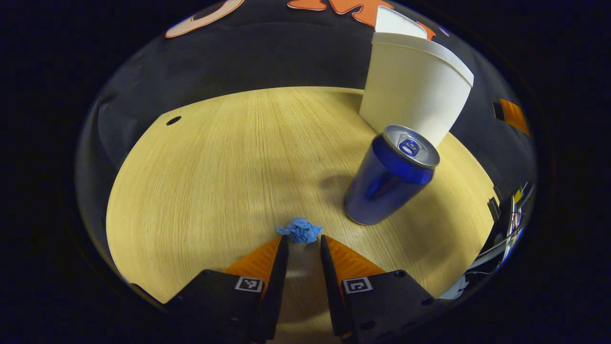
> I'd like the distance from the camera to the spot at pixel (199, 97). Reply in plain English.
I'd say 375 mm.
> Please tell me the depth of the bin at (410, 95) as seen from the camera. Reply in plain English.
It's 185 mm away.
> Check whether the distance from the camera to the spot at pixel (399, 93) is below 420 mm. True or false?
true
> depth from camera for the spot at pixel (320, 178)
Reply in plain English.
Looks like 207 mm.
